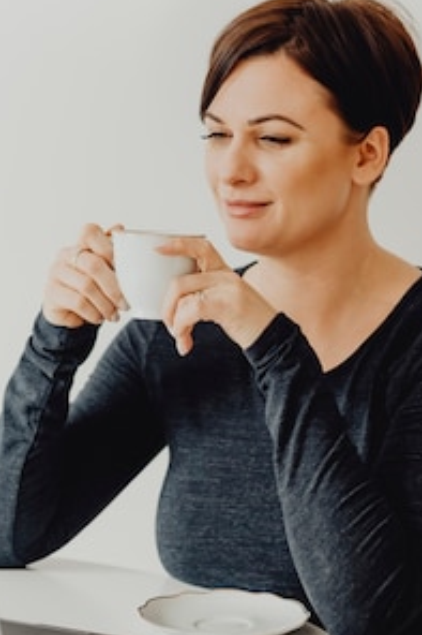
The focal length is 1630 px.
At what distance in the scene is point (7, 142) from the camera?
2490 mm

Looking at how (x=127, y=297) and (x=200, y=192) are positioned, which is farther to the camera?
(x=200, y=192)

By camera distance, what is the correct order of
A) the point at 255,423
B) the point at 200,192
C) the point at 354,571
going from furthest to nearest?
the point at 200,192
the point at 255,423
the point at 354,571

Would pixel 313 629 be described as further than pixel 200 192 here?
No

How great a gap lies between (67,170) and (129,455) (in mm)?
713

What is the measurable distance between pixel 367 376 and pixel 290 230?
0.18 meters

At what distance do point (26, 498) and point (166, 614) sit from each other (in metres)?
0.31

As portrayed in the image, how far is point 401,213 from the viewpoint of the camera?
2.37 metres

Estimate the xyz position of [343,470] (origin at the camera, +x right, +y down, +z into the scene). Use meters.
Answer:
(0.12, 0.14, 1.51)

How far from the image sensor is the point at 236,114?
70.0 inches

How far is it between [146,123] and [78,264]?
31.2 inches

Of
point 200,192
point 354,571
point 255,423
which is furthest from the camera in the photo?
point 200,192

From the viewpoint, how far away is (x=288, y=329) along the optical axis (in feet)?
5.17

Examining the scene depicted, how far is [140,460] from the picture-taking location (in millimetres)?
1896

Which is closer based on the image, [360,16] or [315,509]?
[315,509]

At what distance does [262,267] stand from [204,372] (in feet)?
0.48

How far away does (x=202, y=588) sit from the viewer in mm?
1725

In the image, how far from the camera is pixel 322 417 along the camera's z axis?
154 centimetres

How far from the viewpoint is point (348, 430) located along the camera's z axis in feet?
5.61

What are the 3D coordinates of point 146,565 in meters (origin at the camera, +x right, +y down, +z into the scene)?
(-0.10, 0.38, 2.53)

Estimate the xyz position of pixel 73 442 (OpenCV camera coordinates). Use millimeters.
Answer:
(-156, 143, 1853)

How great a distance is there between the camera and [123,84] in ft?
8.03

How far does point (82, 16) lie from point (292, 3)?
0.73 metres
